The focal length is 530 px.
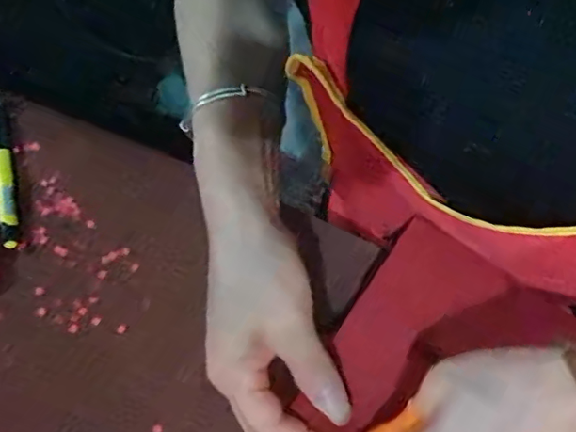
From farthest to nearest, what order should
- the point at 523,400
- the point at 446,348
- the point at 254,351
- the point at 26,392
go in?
1. the point at 26,392
2. the point at 446,348
3. the point at 254,351
4. the point at 523,400

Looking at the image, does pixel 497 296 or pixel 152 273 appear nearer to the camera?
pixel 497 296

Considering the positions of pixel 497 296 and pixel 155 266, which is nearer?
pixel 497 296

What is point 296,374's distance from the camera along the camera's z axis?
259mm

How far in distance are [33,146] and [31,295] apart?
10.8 centimetres

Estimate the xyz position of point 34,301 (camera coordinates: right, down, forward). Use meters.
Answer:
(-0.157, 0.054, 0.373)

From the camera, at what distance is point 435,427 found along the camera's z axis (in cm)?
21.2

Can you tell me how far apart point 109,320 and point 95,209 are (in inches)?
3.14

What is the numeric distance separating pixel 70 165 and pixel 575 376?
0.351 meters

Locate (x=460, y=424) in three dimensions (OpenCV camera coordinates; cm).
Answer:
(7.1, 8.4, 20.8)

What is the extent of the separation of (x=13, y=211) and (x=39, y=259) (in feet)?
0.129

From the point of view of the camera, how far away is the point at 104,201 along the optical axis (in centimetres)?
39.3

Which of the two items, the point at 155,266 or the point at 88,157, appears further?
the point at 88,157

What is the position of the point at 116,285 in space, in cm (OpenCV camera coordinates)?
(-10.6, 4.4, 36.6)

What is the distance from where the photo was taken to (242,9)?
0.317 metres

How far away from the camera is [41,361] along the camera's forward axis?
36.0 centimetres

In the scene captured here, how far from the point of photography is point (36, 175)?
406 millimetres

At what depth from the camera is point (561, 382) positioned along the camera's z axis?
19.6 cm

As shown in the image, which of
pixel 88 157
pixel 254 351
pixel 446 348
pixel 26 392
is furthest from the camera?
pixel 88 157

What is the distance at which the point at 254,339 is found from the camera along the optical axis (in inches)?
10.06

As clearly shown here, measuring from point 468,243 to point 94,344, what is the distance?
23.8cm

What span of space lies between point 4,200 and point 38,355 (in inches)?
4.36

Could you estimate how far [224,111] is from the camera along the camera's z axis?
29.6cm
